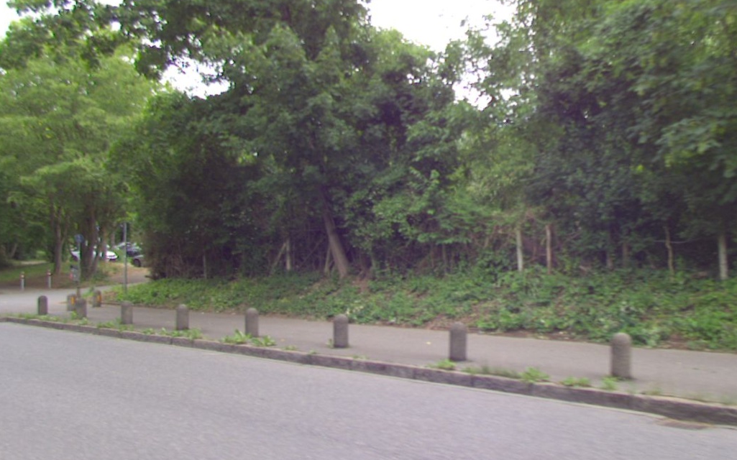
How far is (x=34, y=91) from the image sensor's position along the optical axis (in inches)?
1433

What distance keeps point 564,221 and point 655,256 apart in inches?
77.5

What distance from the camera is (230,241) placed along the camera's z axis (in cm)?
2301

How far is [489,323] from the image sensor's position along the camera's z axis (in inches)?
549

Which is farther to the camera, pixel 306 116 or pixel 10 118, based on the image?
pixel 10 118

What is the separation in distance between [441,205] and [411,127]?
224 cm

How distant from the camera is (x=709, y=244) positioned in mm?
13407

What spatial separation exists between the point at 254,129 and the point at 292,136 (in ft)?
3.76

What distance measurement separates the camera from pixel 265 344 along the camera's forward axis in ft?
42.8

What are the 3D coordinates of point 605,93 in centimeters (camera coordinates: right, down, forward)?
(455, -255, 1347)

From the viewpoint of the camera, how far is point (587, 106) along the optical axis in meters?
14.2

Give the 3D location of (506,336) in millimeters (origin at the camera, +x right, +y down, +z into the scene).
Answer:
(2580, 1923, 13161)

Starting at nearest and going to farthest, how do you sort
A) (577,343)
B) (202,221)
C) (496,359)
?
(496,359) → (577,343) → (202,221)

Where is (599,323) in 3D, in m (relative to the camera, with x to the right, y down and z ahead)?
(4.04, 1.58, 12.24)

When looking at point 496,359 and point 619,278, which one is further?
point 619,278

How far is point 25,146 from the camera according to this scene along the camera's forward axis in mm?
36485

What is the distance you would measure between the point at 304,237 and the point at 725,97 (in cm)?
1261

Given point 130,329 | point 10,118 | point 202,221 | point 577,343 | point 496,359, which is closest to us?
point 496,359

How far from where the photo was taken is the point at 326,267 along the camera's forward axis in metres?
21.4

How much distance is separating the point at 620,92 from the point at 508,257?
4.37 m

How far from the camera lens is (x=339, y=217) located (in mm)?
18708

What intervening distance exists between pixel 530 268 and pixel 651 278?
3282mm

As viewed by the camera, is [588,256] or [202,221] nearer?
[588,256]
